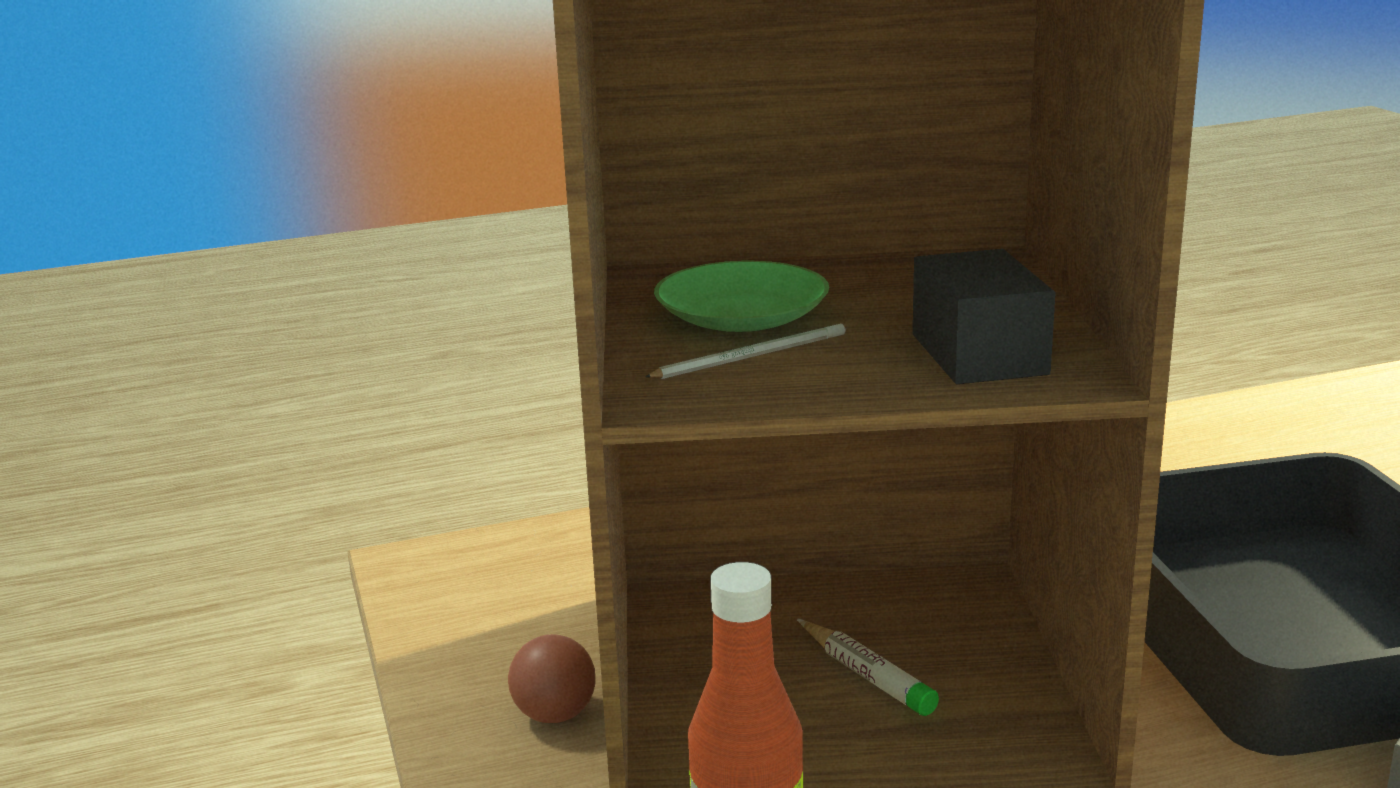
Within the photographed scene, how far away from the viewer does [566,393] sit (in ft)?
12.725

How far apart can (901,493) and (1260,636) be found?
0.280 meters

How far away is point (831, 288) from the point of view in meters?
1.025

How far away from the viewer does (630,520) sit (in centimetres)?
116.9

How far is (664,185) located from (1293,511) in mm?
595

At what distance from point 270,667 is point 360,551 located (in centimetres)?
159.9

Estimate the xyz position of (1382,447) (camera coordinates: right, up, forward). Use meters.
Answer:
(0.628, -0.049, 1.388)

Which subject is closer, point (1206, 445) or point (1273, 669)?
point (1273, 669)

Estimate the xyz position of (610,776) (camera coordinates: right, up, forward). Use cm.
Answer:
(-5.4, -23.2, 91.7)

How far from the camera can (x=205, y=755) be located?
2512 millimetres

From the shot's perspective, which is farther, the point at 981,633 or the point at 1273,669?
the point at 981,633

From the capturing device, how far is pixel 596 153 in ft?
3.202

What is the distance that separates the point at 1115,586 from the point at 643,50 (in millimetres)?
469

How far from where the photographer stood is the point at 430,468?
3497 millimetres

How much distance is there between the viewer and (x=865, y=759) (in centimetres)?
97.4

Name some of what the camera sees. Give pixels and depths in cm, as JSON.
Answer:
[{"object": "bottle", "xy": [744, 694], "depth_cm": 76.3}, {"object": "box", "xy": [983, 316], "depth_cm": 85.1}]

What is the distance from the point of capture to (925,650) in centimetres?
108.8

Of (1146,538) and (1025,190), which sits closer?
(1146,538)
